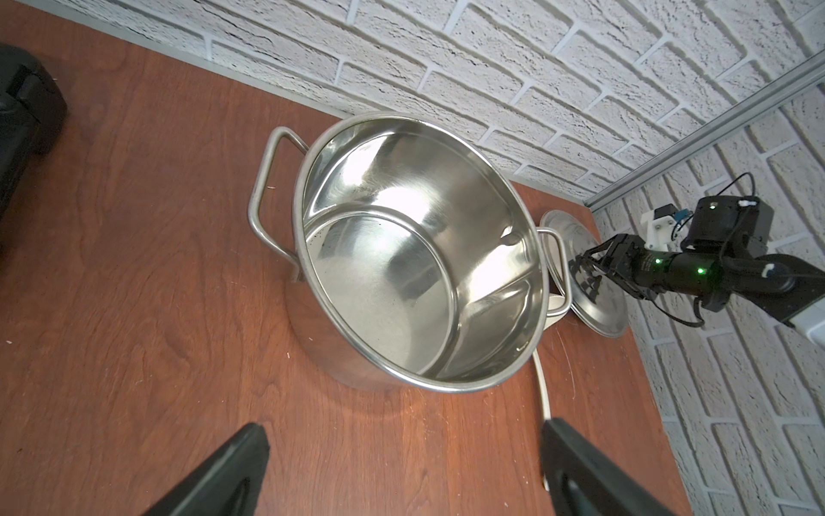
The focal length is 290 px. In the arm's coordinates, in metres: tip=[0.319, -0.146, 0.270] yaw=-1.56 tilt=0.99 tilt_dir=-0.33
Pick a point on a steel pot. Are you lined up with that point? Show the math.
Steel pot: pixel (417, 289)
Where the gripper would land if it went straight down: (294, 415)
Offset right in the image ≈ 0.143 m
Offset up in the image ≈ 0.152 m
Image right, in the arm's axes = (cos(yaw), sin(yaw)) = (cos(-1.56), sin(-1.56)) = (0.011, -1.000)
Image up, in the arm's axes = (-sin(yaw), cos(yaw)) = (1.000, 0.011)
Move = offset right × image right + offset up × image up = 0.143 × (0.011, -1.000) + 0.152 × (1.000, 0.011) = (0.154, -0.141) m
New position = tip + move = (0.319, -0.146) + (0.154, -0.141) = (0.473, -0.287) m
Distance to move = √(0.154² + (-0.141)²) = 0.209 m
Lined up (within 0.02 m)? 0.209 ≥ 0.02, so no
